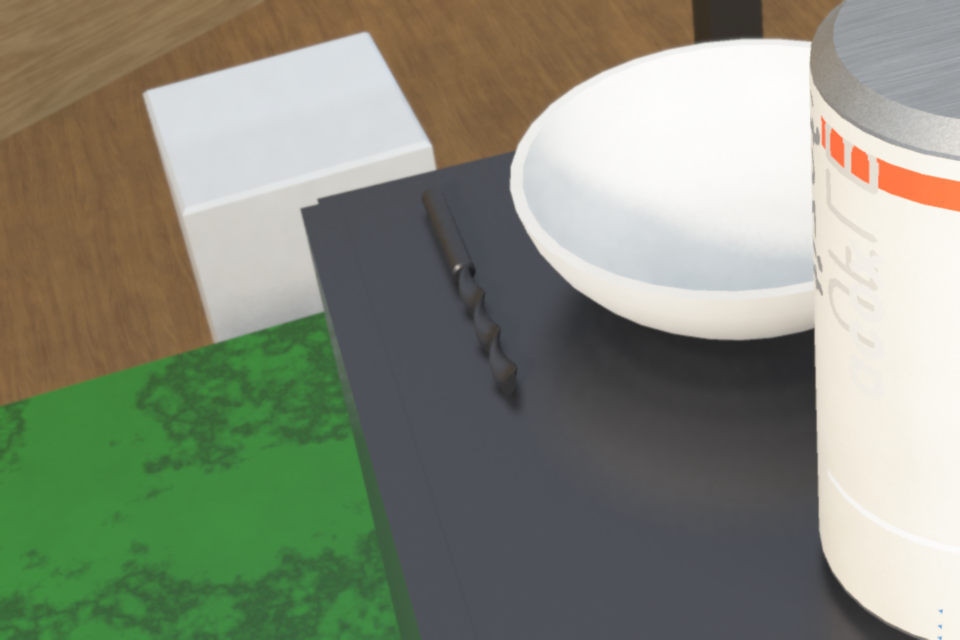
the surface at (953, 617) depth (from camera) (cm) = 34.8
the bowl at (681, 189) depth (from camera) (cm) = 48.3
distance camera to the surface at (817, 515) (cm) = 39.1
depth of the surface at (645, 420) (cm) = 42.2
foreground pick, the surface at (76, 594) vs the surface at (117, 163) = surface at (76, 594)
